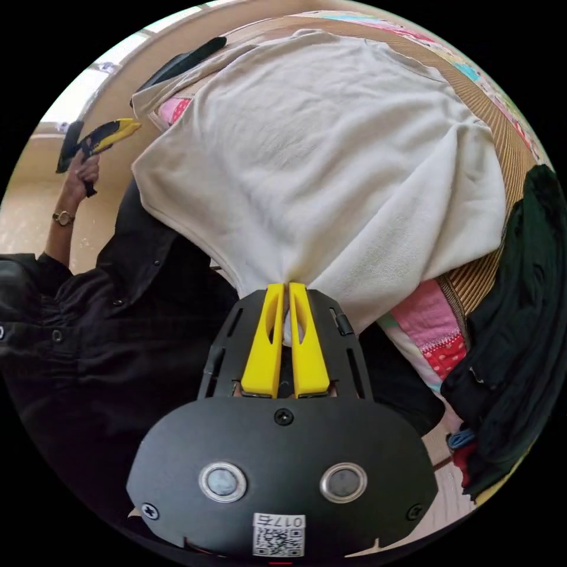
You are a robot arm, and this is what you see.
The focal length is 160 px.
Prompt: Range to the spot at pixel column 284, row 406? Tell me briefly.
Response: The depth of the spot at pixel column 284, row 406 is 4.6 centimetres.

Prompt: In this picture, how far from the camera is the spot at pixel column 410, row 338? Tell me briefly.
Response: The z-distance from the camera to the spot at pixel column 410, row 338 is 20.3 centimetres.

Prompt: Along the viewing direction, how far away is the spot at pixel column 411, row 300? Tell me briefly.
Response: The spot at pixel column 411, row 300 has a depth from the camera of 17.6 centimetres.

